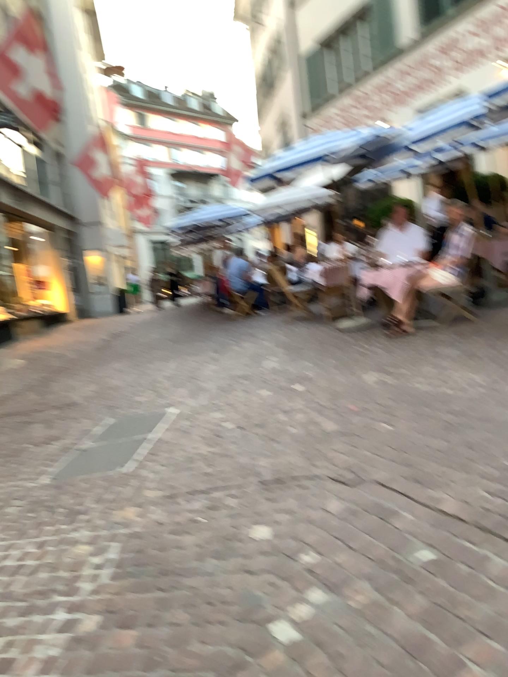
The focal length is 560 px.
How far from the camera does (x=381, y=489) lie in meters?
2.77

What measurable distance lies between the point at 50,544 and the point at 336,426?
1879mm

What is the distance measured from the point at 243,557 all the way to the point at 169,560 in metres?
0.35

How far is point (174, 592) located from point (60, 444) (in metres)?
2.54

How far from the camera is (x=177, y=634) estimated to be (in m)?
2.04

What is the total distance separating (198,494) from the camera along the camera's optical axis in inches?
123

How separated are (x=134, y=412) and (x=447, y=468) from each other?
294cm

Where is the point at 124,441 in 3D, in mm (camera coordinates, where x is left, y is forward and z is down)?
(973, 4270, 838)

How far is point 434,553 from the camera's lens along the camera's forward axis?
2.20 meters

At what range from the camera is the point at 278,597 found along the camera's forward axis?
2.14 meters

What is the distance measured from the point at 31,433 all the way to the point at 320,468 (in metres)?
2.89

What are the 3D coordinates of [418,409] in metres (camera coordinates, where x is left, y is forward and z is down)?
(-1.10, 3.76, 0.53)

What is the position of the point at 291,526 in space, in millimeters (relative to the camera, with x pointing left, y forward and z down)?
(-177, 2613, 905)

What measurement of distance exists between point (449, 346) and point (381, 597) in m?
2.86

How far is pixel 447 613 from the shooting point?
187 cm

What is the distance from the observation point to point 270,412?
4.31 m

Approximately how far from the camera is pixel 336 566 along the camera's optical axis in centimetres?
225

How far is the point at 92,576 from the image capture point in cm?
252
